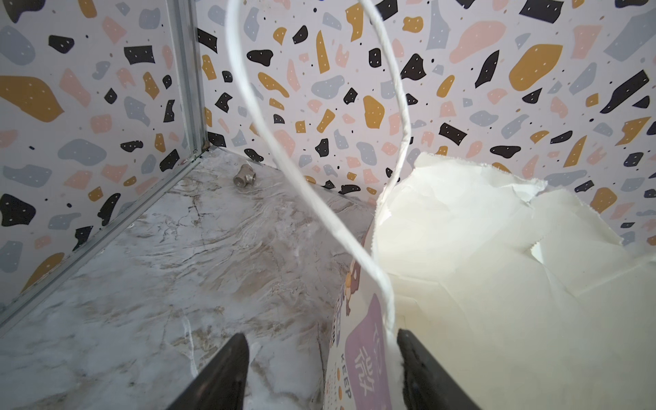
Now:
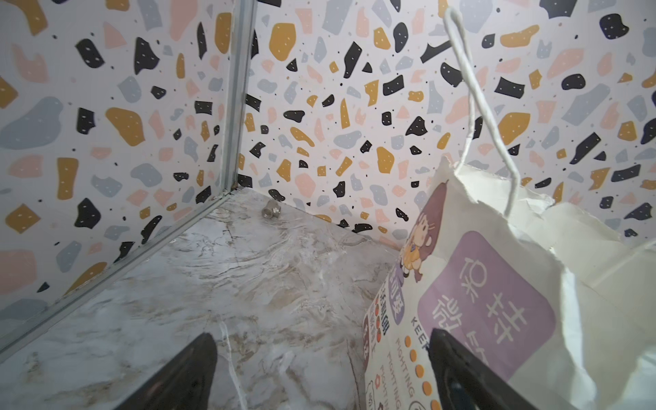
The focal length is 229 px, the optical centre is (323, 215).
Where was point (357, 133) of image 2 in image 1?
[339, 79]
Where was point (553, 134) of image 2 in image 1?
[588, 74]
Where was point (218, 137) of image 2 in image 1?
[171, 90]
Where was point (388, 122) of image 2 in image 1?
[377, 63]
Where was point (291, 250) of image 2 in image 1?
[265, 225]
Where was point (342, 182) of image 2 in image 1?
[325, 140]
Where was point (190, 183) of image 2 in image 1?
[147, 151]
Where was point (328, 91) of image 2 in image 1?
[298, 20]
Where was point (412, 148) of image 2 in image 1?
[406, 96]
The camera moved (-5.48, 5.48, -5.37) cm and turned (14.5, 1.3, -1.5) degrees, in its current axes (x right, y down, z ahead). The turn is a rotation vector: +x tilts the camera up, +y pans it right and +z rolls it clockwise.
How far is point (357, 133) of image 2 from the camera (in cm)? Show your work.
Same point in image 1: (339, 79)
Lens distortion: small, but non-square pixels can throw off triangulation
Depth: about 53.0 cm
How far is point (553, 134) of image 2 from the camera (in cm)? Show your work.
Same point in image 1: (588, 74)
Lens distortion: small, but non-square pixels can throw off triangulation
Depth: about 46.1 cm
